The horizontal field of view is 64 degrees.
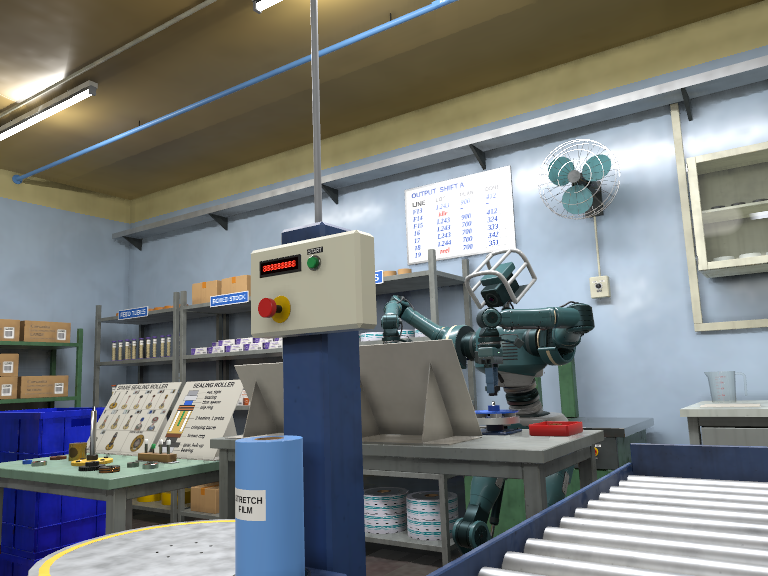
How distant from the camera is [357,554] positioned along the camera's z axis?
48.04 inches

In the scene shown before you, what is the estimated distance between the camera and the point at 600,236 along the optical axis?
3506mm

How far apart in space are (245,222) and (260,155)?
0.566 m

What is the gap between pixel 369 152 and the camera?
177.17 inches

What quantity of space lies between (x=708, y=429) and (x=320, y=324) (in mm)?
2043

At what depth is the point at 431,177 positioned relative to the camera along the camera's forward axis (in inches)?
164.57

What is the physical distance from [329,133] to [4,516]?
315.9cm

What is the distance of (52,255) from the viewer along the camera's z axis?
5.418m

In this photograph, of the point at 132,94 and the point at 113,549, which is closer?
the point at 113,549

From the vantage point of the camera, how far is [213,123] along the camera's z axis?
4402mm

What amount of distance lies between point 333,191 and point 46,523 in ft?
9.162

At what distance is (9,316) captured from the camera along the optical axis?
5067 mm

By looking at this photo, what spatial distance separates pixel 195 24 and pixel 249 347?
2153mm

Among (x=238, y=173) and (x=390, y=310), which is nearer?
(x=390, y=310)

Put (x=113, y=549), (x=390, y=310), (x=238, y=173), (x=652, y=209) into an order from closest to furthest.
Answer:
(x=113, y=549) < (x=390, y=310) < (x=652, y=209) < (x=238, y=173)

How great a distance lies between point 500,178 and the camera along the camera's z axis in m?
3.874

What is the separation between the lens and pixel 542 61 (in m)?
3.697

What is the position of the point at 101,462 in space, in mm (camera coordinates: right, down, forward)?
(-942, 582, 2062)

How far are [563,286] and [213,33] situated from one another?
2.384 m

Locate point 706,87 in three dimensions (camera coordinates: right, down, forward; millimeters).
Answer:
(1647, -1024, 3158)

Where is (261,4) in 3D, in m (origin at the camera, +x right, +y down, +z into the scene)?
(-0.573, -1.326, 2.894)

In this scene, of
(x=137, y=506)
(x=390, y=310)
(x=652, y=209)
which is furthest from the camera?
(x=137, y=506)

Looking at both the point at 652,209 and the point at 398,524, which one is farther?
the point at 398,524
